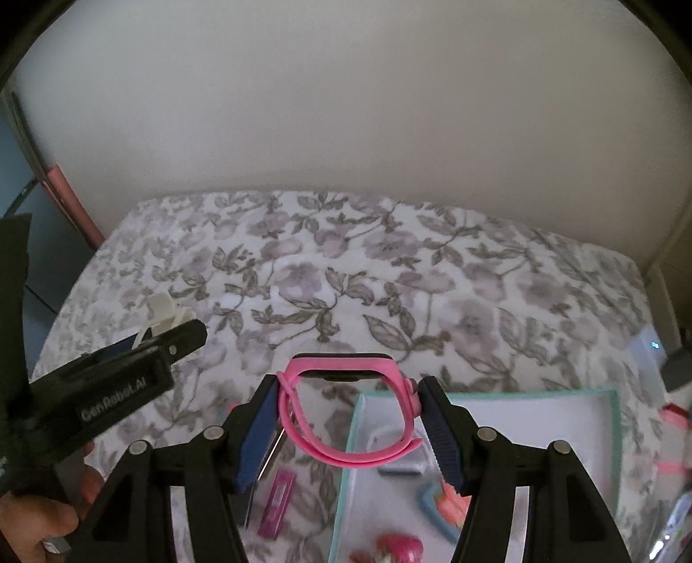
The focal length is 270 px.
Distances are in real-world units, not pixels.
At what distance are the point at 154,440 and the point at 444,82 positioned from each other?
1.996 feet

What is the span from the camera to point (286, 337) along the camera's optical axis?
0.999ft

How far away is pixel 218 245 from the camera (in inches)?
17.11

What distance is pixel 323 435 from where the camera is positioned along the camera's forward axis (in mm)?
233

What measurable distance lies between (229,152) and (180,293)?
309 millimetres

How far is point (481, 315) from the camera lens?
273 millimetres

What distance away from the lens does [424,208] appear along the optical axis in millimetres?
404

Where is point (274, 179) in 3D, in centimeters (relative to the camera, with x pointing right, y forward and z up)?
(-14.2, 51.1, 20.7)

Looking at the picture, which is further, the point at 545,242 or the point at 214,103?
the point at 214,103

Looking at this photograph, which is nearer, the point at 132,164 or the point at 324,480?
the point at 324,480

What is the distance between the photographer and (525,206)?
14.61 inches

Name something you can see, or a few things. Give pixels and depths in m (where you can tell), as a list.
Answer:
- pink toy (396, 552)
- white wall (342, 105): 0.365 m
- pink wristband (342, 412): 0.245 m

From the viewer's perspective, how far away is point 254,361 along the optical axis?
0.292 m

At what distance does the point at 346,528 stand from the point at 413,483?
0.076 metres

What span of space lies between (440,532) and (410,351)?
0.189 metres

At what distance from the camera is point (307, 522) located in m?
0.179

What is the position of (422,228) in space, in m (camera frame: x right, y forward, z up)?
(0.108, 0.377, 0.076)

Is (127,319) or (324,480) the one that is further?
(127,319)
